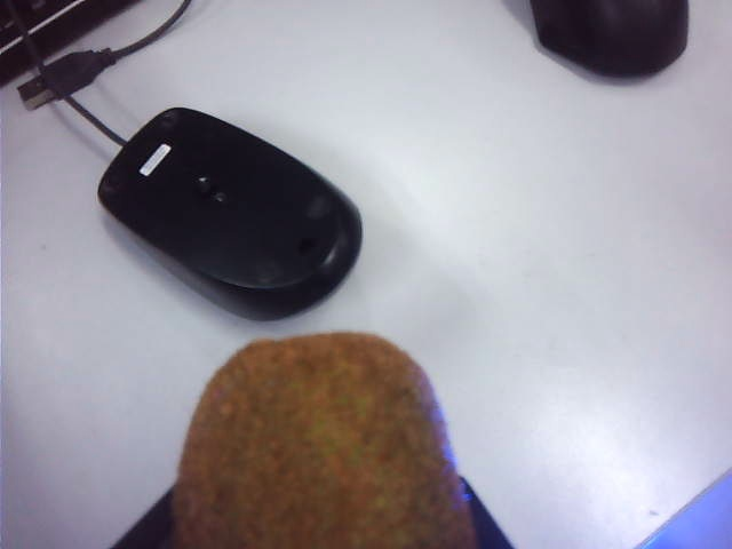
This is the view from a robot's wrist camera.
The upside-down mouse at (230, 211): how much farther than the kiwi at (326, 447)? (Unit: millimeters)
approximately 98 millimeters
Would you say pixel (61, 523) sits under 100 millimeters away from the camera? True or false?
false
Pick the nearer of pixel (156, 411) and pixel (275, 288).
pixel (275, 288)
Can you tell me which is farther away, pixel (187, 229) or pixel (468, 228)?
pixel (468, 228)
Can you measure the kiwi at (326, 447) to the upside-down mouse at (230, 211)? (Unit: millimeters)
approximately 116 millimeters
